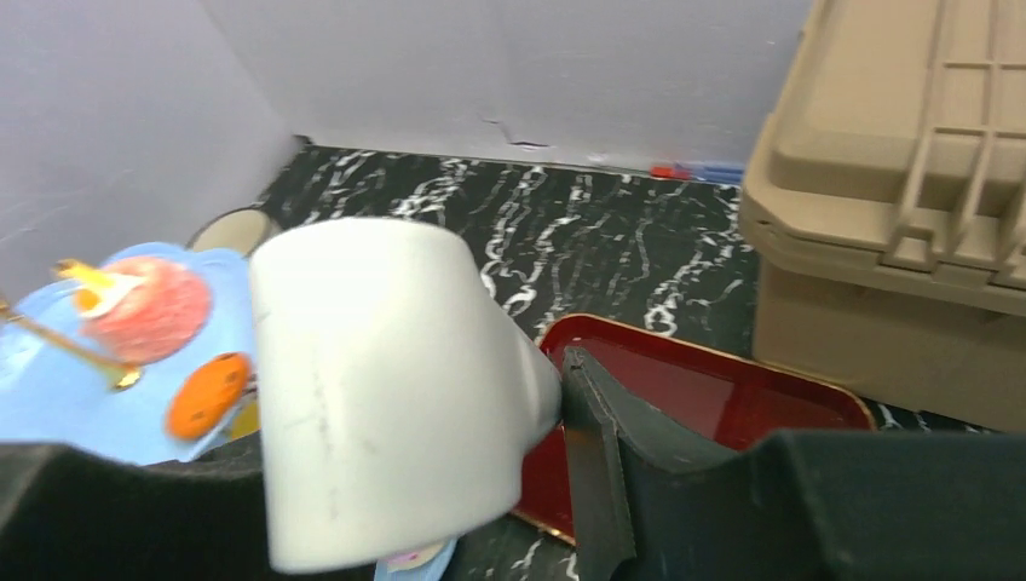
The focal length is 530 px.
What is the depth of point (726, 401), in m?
0.383
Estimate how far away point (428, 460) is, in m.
0.074
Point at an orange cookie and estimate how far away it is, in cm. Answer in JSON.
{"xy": [215, 384], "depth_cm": 23.1}
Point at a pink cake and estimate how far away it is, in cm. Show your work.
Pixel: (155, 321)
Opposite edges: (131, 361), (167, 260)
Apparent size = sqrt((167 - 131)^2 + (361 - 260)^2) = 107 px
True size ≈ 5.1 cm
Depth = focal length * true size / apparent size = 530 * 5.1 / 107 = 25.3 cm
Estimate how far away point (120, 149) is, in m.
0.603
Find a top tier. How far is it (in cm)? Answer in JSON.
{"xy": [885, 208], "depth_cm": 22.8}
